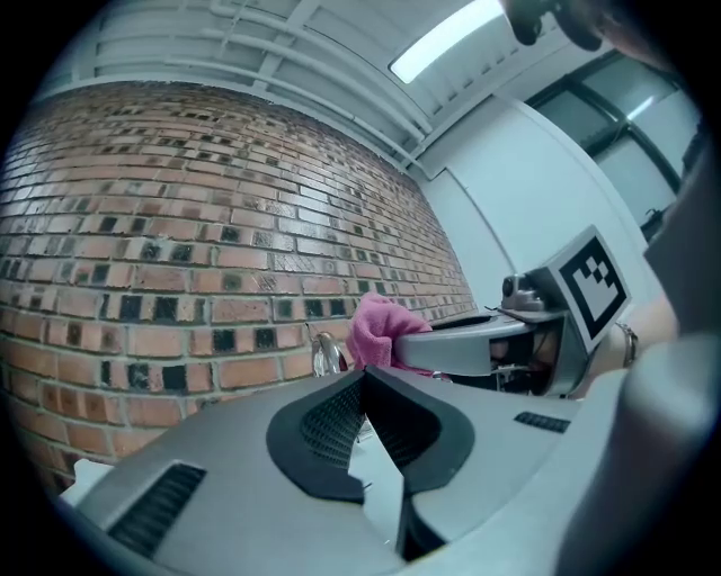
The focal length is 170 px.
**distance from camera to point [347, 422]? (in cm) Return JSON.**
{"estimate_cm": 8.4}

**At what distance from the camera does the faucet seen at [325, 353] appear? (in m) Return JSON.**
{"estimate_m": 0.199}

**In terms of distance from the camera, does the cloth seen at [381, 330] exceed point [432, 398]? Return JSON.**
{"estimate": true}

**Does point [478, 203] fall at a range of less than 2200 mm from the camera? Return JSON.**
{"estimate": true}

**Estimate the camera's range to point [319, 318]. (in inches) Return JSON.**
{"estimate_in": 15.8}

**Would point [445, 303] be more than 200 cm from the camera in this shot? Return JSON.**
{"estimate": false}

